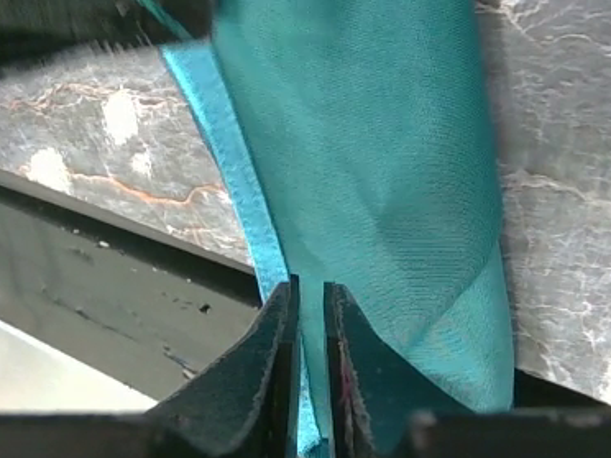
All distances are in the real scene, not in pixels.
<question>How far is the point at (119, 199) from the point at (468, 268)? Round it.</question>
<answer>About 6 in</answer>
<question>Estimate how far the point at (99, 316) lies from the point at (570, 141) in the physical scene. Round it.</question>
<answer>About 10 in</answer>
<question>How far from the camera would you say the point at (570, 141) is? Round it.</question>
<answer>About 6 in</answer>
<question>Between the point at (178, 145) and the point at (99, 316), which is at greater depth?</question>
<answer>The point at (99, 316)</answer>
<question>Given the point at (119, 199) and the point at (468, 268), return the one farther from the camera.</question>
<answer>The point at (119, 199)</answer>
